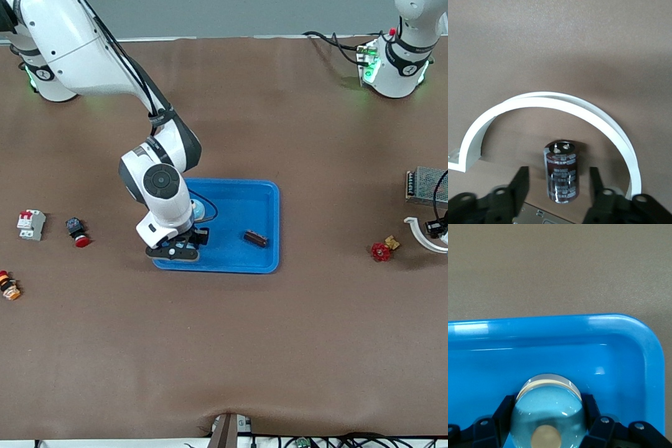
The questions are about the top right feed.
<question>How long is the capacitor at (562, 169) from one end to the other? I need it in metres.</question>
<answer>Around 0.052 m long.</answer>
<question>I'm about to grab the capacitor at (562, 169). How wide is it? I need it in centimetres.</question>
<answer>About 2.6 cm across.</answer>
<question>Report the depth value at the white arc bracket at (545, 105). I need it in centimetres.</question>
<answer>Looks like 13.1 cm.</answer>
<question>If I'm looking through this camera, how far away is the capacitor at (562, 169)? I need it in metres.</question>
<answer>Estimated at 0.142 m.</answer>
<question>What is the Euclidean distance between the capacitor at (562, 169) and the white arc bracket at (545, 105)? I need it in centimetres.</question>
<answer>Just about 5.3 cm.</answer>
